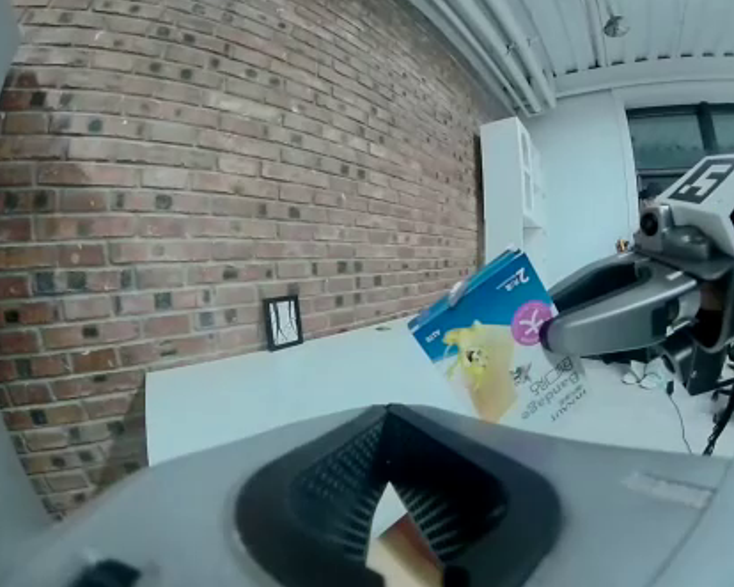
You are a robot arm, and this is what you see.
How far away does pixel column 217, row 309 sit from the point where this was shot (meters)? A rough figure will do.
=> Depth: 0.67 m.
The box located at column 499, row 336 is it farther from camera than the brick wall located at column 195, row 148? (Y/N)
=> N
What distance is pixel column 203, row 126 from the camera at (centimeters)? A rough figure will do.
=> Somewhere near 58 cm.
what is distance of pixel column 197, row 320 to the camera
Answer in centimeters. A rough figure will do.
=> It's 64 cm away.
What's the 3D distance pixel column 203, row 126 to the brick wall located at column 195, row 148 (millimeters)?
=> approx 63 mm
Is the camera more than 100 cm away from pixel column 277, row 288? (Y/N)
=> N
